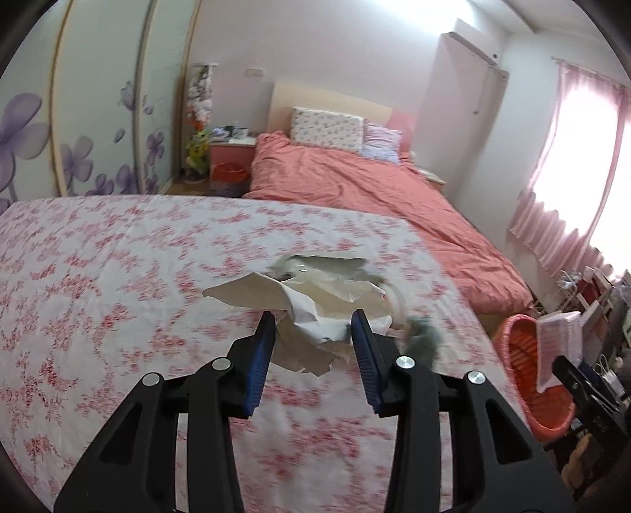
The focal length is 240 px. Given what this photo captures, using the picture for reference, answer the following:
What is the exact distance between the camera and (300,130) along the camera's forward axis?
74.10 inches

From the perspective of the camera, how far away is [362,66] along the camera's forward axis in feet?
5.873

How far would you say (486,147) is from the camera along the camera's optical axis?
2307 mm

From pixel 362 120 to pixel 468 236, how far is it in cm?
146.0

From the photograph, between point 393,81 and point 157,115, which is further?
point 393,81

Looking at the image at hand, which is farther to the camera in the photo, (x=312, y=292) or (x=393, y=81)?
(x=393, y=81)

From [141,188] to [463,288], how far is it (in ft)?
6.579

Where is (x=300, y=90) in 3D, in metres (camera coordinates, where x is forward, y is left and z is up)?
(1.831, 0.127, 1.518)

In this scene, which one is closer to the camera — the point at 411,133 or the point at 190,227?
the point at 190,227

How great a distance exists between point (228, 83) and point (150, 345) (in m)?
2.363

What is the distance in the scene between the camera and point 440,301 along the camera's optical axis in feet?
1.105

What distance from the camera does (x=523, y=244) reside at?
1.873 meters

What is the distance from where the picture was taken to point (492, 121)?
2113 mm

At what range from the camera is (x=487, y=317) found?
3.056 ft

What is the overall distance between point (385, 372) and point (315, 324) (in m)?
0.044

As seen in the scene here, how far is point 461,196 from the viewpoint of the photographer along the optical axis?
9.186 ft

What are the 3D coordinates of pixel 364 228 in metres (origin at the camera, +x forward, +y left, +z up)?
(0.460, -0.096, 0.056)

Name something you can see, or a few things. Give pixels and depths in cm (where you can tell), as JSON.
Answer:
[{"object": "red basket", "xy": [532, 379]}, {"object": "grey-green rag", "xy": [424, 339]}, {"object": "floral table", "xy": [99, 276]}, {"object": "crumpled white paper", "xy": [312, 312], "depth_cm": 11.1}]
